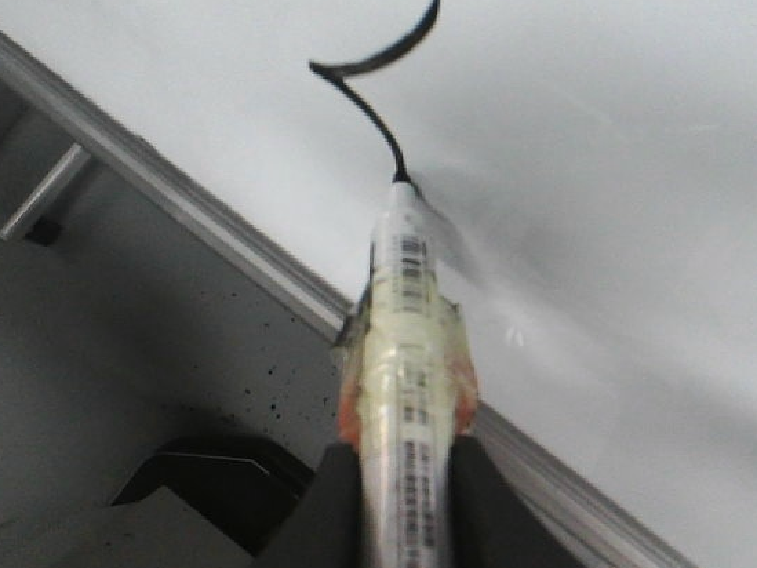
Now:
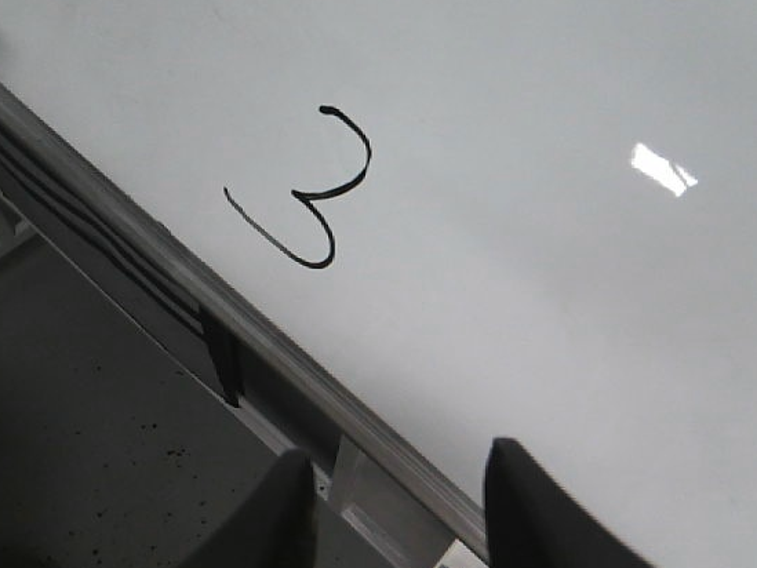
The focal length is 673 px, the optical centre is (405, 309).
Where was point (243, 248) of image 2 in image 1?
[264, 168]
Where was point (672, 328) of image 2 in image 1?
out of view
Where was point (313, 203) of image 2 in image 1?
[354, 77]
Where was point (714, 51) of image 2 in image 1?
out of view
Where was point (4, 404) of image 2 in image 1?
[161, 272]
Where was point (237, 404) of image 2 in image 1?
hidden
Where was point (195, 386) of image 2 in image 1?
hidden
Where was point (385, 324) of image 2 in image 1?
[523, 297]
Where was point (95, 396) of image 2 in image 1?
hidden
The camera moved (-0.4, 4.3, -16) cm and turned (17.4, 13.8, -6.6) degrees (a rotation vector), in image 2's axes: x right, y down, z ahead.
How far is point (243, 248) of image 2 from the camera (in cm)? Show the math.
In image 1: (264, 168)
Lens distortion: small
Corrected for the turn = (264, 168) rotated by (-17.4, -13.8, 6.6) degrees = (93, 346)
Shift in x = 93 - 243 = -150 px
Pixels from centre = 93 - 405 = -312 px
Depth = (focal length · move right - pixels from centre · move ahead) / shift = (673 · (-0.4) - (-312) · (-16)) / (-150) = (-269.2 - 4992) / (-150) = -5261.2 / (-150) = 35.1 cm
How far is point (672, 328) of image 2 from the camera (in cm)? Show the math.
In image 1: out of view, so can't triangulate
Depth ≈ 26.7 cm
